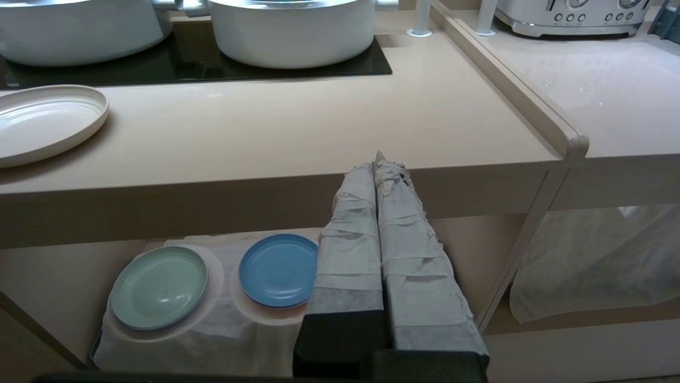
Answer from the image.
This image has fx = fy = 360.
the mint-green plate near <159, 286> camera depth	79 cm
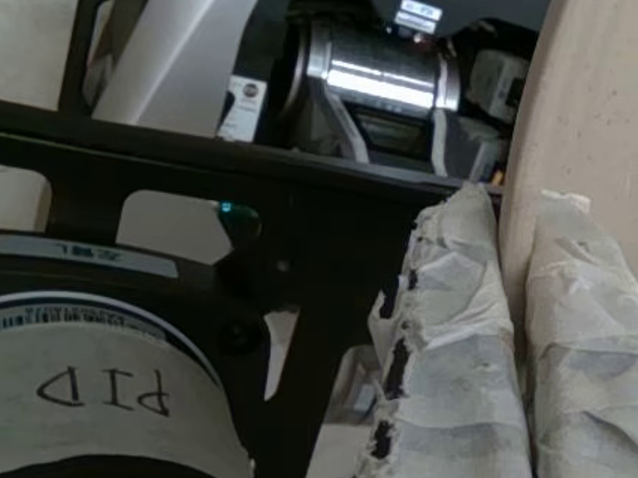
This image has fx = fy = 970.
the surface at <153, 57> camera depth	88 cm
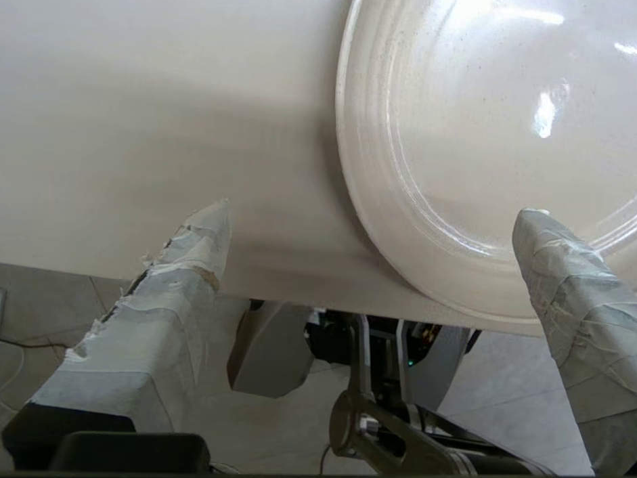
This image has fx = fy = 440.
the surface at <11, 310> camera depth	122 cm
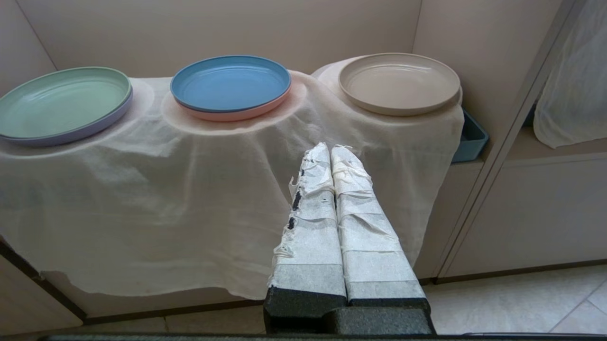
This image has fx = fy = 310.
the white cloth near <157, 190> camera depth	44 cm
